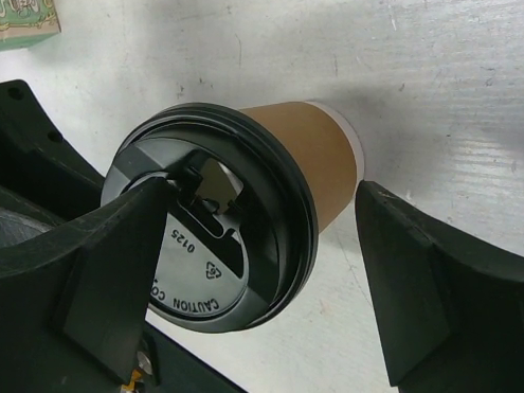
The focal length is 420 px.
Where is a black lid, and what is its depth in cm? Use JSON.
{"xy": [238, 255], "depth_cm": 14.3}
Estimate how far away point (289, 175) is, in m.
0.138
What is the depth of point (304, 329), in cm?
28.5
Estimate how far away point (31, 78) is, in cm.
50.5
